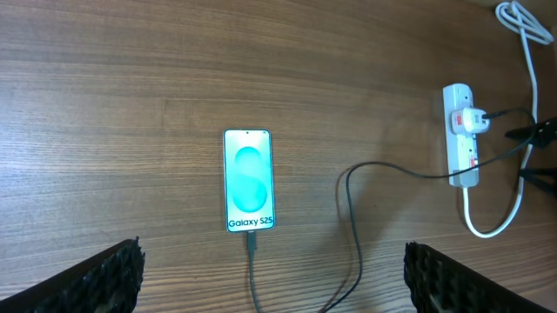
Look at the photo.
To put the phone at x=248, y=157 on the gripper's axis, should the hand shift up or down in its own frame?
Down
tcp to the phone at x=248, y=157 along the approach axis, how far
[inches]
11.8 in
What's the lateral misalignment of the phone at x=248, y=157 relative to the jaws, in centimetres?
Left: 4.5 cm
